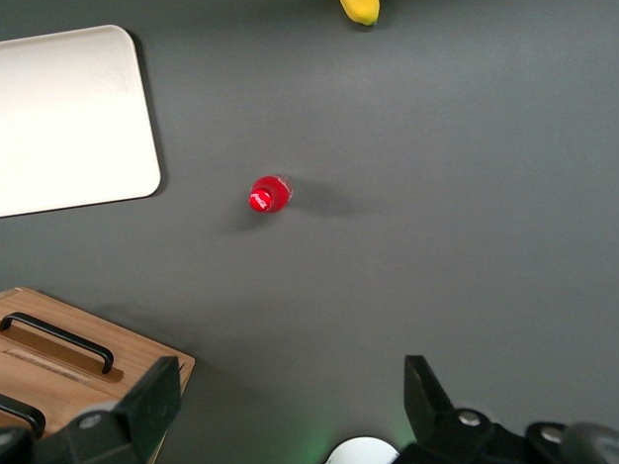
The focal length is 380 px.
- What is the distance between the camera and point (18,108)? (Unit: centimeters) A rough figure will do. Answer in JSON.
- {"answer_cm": 62}
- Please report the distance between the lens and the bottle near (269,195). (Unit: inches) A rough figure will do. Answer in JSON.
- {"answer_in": 19}
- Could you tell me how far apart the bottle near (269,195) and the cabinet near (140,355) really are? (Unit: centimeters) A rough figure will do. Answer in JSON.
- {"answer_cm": 39}
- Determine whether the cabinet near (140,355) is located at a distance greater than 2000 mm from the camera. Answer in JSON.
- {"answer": false}
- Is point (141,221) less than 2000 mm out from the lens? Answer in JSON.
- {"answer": true}
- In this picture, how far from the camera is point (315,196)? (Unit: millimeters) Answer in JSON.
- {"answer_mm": 642}
